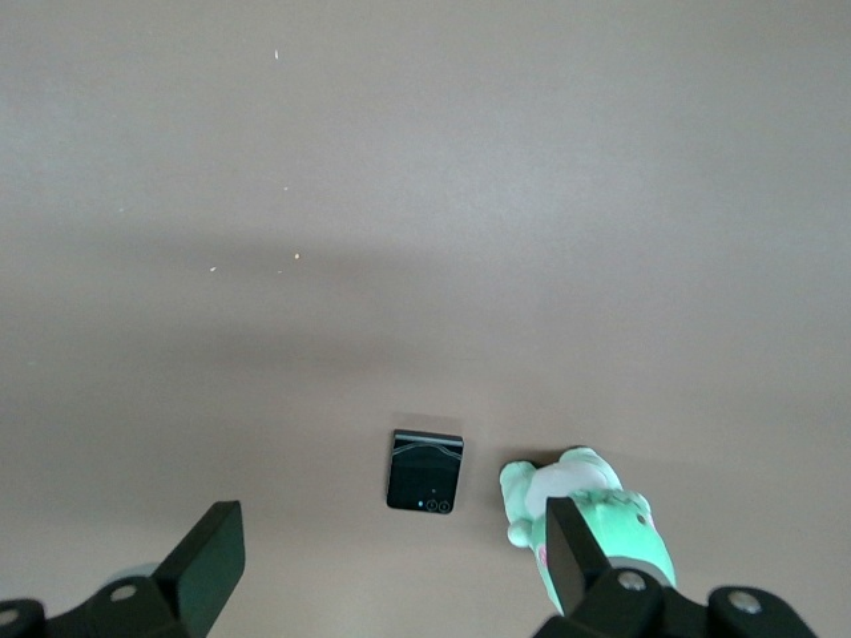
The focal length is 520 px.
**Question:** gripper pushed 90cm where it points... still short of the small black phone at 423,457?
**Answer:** Nope

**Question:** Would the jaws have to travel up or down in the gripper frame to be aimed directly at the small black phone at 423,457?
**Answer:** Down

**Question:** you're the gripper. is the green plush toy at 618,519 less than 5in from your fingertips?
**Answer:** Nope

